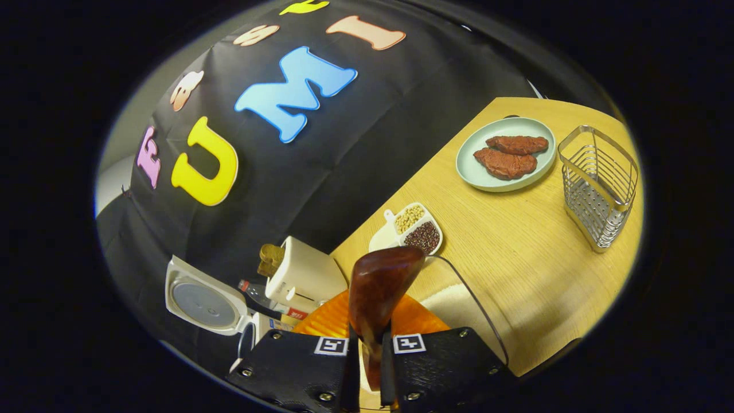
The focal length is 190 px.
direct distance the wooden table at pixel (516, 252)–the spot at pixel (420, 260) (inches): 8
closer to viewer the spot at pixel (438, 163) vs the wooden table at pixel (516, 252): wooden table at pixel (516, 252)
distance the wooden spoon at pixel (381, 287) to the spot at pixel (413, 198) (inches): 15
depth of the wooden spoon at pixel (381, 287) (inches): 3
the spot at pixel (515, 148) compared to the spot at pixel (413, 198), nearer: spot at pixel (515, 148)
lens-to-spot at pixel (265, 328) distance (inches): 10
